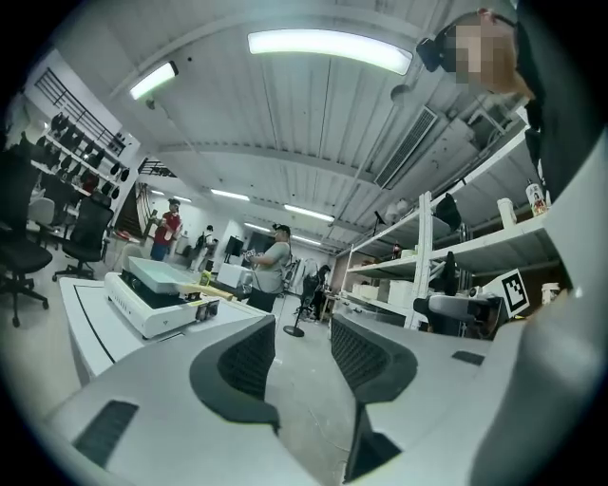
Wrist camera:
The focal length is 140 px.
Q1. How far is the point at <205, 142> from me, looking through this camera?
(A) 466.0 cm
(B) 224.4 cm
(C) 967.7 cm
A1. B

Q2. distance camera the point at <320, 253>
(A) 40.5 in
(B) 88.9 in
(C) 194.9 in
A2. C

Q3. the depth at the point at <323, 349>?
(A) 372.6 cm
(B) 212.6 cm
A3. B

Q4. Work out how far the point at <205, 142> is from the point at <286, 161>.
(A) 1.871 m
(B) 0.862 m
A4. A

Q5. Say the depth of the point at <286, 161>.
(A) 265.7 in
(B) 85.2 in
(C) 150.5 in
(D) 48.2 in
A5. B

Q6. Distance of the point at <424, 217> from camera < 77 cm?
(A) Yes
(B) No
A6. B

